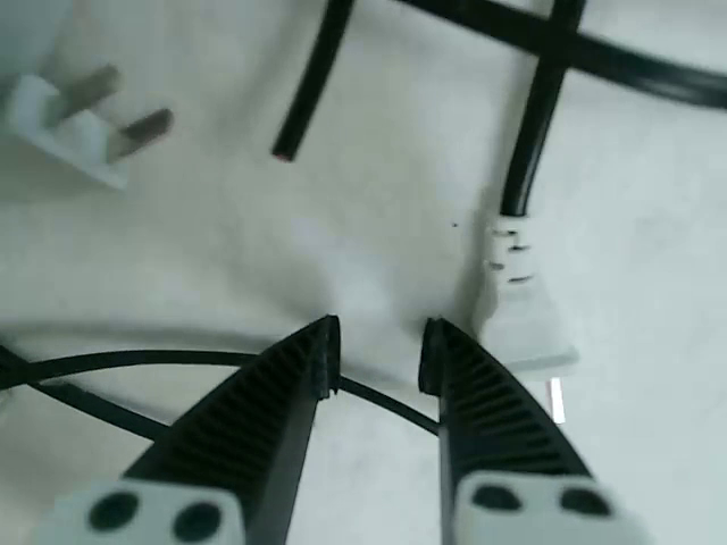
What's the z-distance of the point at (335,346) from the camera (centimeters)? approximately 12.2 cm
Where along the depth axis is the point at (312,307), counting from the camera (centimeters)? approximately 12.4 cm
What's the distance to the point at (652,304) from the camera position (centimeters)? approximately 12.0 cm
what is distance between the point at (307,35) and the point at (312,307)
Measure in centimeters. approximately 6.0 cm
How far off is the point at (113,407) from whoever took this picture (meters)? approximately 0.140 m
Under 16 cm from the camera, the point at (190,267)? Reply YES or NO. YES
